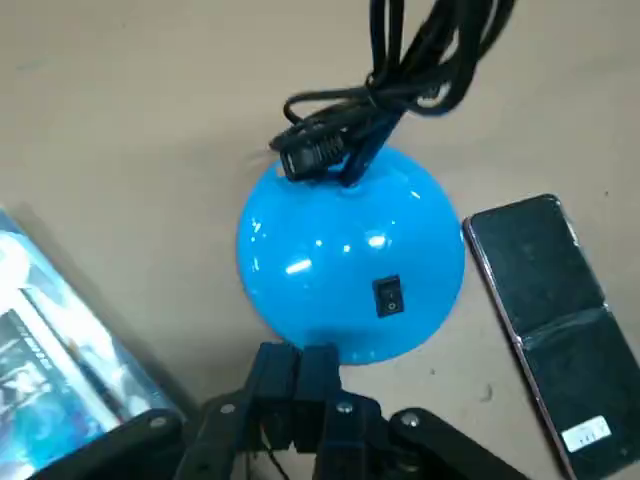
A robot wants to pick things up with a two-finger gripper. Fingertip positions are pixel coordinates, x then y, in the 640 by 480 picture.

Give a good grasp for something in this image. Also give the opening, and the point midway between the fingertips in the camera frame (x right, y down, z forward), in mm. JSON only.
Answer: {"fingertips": [[350, 309], [409, 290]], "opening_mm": 37, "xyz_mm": [33, 32, 220]}

